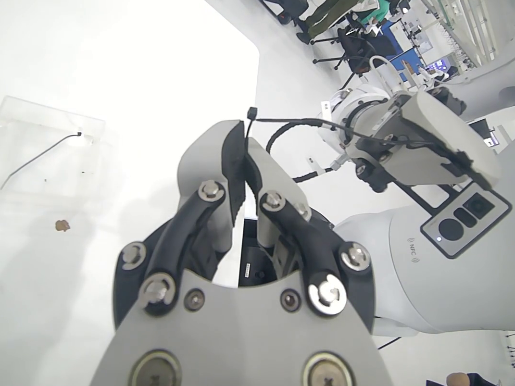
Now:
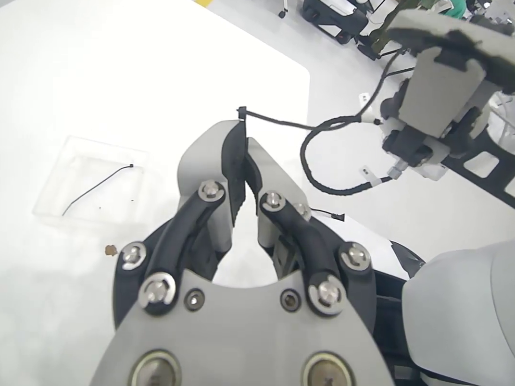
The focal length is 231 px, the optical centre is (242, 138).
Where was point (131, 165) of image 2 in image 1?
[80, 133]
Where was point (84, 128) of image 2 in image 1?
[16, 86]
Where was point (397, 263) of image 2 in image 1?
hidden
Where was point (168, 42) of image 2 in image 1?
out of view
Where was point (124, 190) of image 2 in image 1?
[73, 161]
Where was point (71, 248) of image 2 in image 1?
[15, 226]
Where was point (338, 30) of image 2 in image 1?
[281, 9]
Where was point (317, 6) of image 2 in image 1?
out of view
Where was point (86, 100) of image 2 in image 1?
[17, 52]
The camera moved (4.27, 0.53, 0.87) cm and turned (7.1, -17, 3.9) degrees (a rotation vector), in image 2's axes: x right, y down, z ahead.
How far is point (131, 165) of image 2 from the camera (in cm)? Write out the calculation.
In image 1: (80, 133)
Lens distortion: too large to triangulate
Estimated depth ≈ 31.4 cm
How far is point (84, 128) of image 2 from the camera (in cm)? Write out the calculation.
In image 1: (16, 86)
Lens distortion: too large to triangulate
Estimated depth ≈ 31.4 cm
